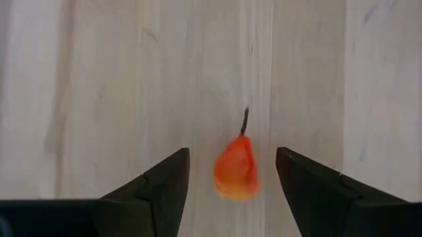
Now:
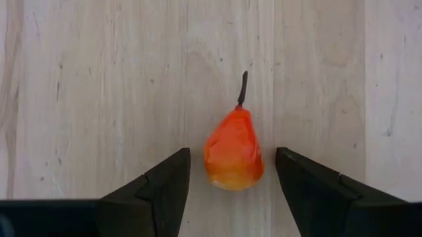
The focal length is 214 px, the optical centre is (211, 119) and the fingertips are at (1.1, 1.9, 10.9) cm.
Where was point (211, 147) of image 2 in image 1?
[219, 166]
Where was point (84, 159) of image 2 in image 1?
[117, 170]
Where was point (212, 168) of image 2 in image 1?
[219, 183]
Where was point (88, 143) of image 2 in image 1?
[121, 156]
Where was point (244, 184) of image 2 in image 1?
[244, 196]
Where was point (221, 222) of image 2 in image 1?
[224, 228]
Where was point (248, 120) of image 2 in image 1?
[248, 145]
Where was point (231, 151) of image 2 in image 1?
[234, 170]
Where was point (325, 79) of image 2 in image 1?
[311, 112]
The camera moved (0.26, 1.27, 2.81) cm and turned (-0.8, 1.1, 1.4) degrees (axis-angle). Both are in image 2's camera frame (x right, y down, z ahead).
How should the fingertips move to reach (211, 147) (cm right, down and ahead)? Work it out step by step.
Same point in image 1: (219, 166)
Lens distortion: small
With the camera's turn undone = (219, 166) rotated by (0.8, -1.1, -1.4) degrees = (216, 163)
Disparity in y = 163 − 147 = 16 px
Pixels from centre = 163 − 119 = 44 px
Depth = (focal length × move down − pixels from centre × move ahead) / disparity = (214 × 1.27 − 44 × 2.81) / 16 = (271.78 − 123.64) / 16 = 148.14 / 16 = 9.3 cm
Right of the camera = (x − centre x) × depth / focal length = (211 − 211) × 9.3 / 214 = 0.0 cm
Down from the camera = (y − centre y) × depth / focal length = (147 − 119) × 9.3 / 214 = 1.2 cm
From the fingertips = (right, down, depth) − fingertips = (0.0, 1.2, 9.3) − (1.1, 1.9, 10.9) = (-1.1, -0.7, -1.6) cm
If I closed now, would that point be between the fingertips? maybe
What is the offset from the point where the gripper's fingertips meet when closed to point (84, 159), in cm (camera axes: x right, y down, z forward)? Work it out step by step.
Same point in image 1: (117, 170)
Lens distortion: small
With the camera's turn undone = (117, 170) rotated by (0.8, -1.1, -1.4) degrees = (114, 170)
Disparity in x = 114 − 84 = 30 px
Pixels from centre = 114 − 211 = -97 px
Depth = (focal length × move right − pixels from centre × move ahead) / disparity = (214 × 0.26 − (-97) × 2.81) / 30 = (55.64 − (-272.57)) / 30 = 328.21 / 30 = 10.9 cm
Right of the camera = (x − centre x) × depth / focal length = (84 − 211) × 10.9 / 214 = -6.5 cm
Down from the camera = (y − centre y) × depth / focal length = (159 − 119) × 10.9 / 214 = 2.0 cm
From the fingertips = (right, down, depth) − fingertips = (-6.5, 2.0, 10.9) − (1.1, 1.9, 10.9) = (-7.6, 0.1, 0.0) cm
If I closed now, would that point be between the fingertips? no
